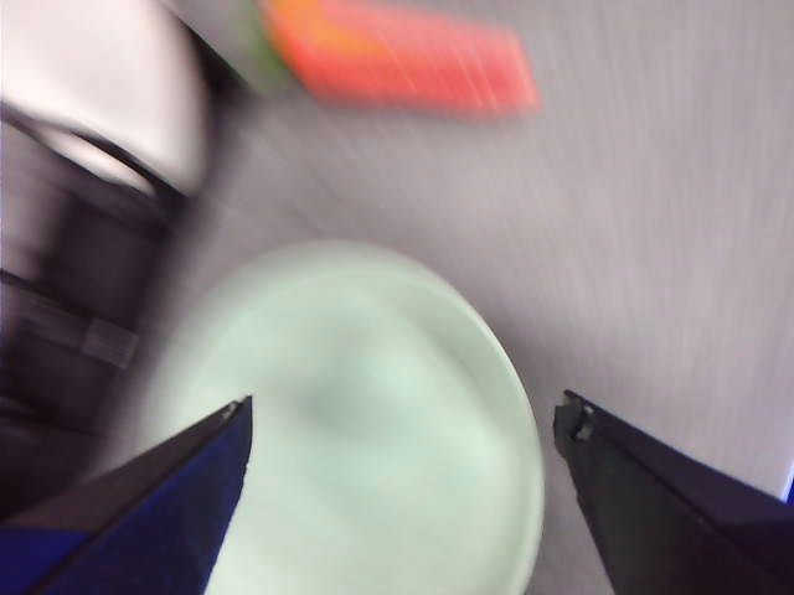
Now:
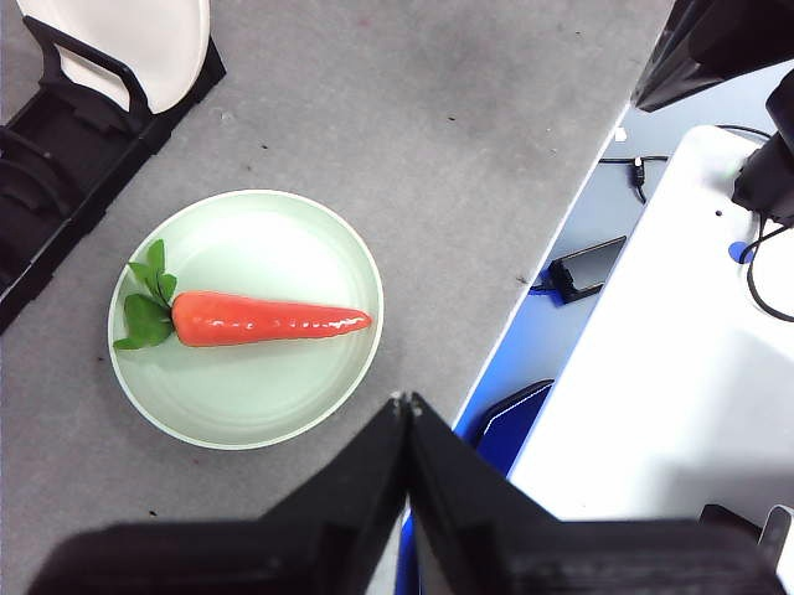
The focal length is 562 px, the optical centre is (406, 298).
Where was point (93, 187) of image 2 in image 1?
[132, 310]
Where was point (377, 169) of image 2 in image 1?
[497, 179]
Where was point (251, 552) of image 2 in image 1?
on the gripper
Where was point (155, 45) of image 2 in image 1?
[150, 98]
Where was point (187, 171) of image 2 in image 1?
[242, 253]
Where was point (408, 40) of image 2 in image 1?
out of view
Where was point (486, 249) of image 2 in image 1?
[726, 277]
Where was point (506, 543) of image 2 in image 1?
on the gripper
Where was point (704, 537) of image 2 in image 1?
on the gripper
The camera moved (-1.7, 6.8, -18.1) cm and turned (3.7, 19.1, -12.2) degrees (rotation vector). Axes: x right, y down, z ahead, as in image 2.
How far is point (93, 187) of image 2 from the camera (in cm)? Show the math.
In image 1: (132, 310)
Lens distortion: small
With the camera's turn undone = (132, 310) rotated by (-3.7, -19.1, 12.2) degrees = (-155, 257)
Disparity in x = -155 - 93 = -248 px
Pixels from centre = -155 - 406 = -561 px
Depth = (focal length · move right - pixels from centre · move ahead) / disparity = (562 · (-1.7) - (-561) · (-18.1)) / (-248) = (-955.4 - 10154.1) / (-248) = -11109.5 / (-248) = 44.8 cm
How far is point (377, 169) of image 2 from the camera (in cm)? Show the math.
In image 1: (497, 179)
Lens distortion: small
With the camera's turn undone = (497, 179) rotated by (-3.7, -19.1, 12.2) degrees = (328, 219)
Disparity in y = 219 - 169 = 50 px
Pixels from centre = 219 - 298 = -79 px
Depth = (focal length · move down - pixels from centre · move ahead) / disparity = (562 · 6.8 - (-79) · (-18.1)) / 50 = (3821.6 - 1429.9) / 50 = 2391.7 / 50 = 47.8 cm
